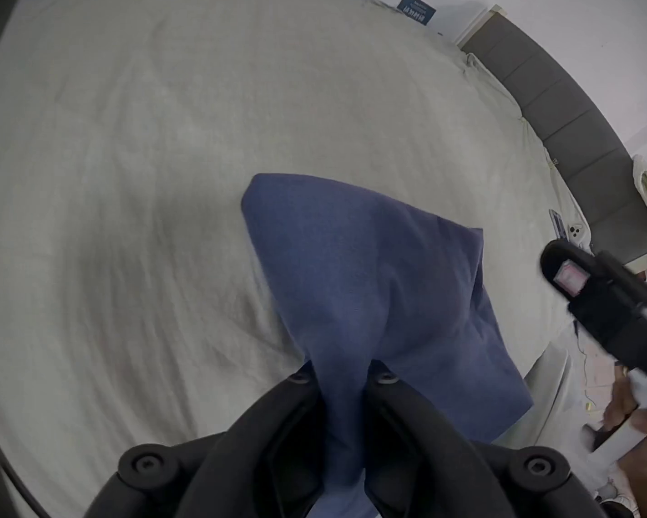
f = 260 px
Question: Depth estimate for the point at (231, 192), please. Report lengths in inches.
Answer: Looks like 6.8 inches.

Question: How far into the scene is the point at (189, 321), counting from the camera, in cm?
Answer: Around 13.4 centimetres.

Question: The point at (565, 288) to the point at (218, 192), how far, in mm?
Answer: Somewhere around 262 millimetres.

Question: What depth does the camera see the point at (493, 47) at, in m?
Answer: 0.660 metres from the camera.

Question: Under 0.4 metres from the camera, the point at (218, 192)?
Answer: Yep

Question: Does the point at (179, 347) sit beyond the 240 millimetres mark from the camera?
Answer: Nope

